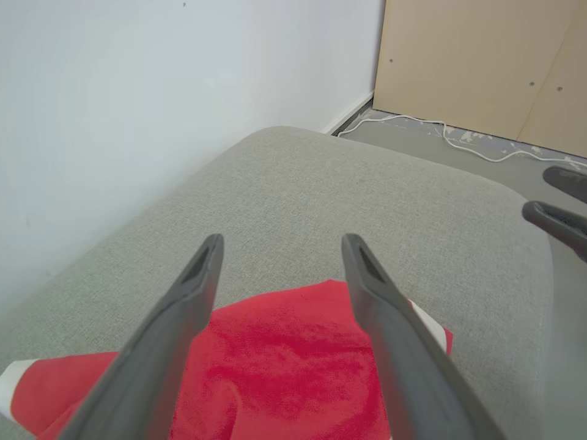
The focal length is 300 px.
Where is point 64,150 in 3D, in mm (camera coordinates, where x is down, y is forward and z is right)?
(-99, 405, -327)

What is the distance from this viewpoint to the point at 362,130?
1.283 meters

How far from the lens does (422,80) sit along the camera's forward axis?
117.4cm

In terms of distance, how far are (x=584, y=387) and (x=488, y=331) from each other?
48.6 cm

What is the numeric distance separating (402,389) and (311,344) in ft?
0.486

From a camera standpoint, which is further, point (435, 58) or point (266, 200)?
point (435, 58)

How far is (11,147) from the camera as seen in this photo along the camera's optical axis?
351 mm

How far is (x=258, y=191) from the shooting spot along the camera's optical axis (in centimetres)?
40.9

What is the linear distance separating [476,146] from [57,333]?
132.8cm

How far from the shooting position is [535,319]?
0.295m

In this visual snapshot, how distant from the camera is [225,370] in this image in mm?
187

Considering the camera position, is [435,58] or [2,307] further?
[435,58]

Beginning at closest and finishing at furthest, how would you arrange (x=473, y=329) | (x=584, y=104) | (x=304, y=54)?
1. (x=473, y=329)
2. (x=304, y=54)
3. (x=584, y=104)

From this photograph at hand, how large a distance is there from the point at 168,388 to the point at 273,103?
79.0cm

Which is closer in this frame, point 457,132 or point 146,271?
point 146,271

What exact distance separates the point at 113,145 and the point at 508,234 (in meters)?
0.571

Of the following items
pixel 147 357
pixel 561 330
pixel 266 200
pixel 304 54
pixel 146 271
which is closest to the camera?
pixel 147 357

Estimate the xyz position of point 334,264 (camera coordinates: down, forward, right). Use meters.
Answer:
(0.046, 0.316, 0.042)

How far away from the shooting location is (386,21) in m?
1.109

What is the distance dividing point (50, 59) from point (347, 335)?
0.469 meters

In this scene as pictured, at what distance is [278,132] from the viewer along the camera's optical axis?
22.05 inches

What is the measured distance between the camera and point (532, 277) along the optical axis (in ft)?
1.065

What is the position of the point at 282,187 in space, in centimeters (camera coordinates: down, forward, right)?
(-4.5, 41.6, -1.5)
